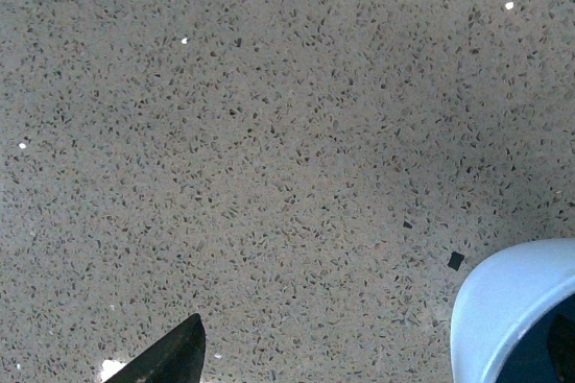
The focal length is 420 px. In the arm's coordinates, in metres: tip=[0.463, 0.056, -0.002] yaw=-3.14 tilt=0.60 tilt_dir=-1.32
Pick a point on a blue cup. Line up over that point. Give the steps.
Blue cup: pixel (490, 331)
Going straight down, the gripper lands at: (381, 301)
Error right in the image ≈ 0.026 m
Error up in the image ≈ 0.002 m
Image right, in the arm's axes = (cos(yaw), sin(yaw)) = (cos(-3.14), sin(-3.14)) = (-1.000, -0.002)
Image up, in the arm's axes = (-sin(yaw), cos(yaw)) = (0.002, -1.000)
Move = error right * image right + error up * image up = 0.026 * (-1.000, -0.002) + 0.002 * (0.002, -1.000) = (-0.026, -0.002) m
New position = tip + move = (0.463, 0.056) + (-0.026, -0.002) = (0.437, 0.054) m
Distance to move = sqrt((-0.026)^2 + (-0.002)^2) = 0.026 m
Lined up to begin with (within 0.02 m)? 0.026 >= 0.02, so no
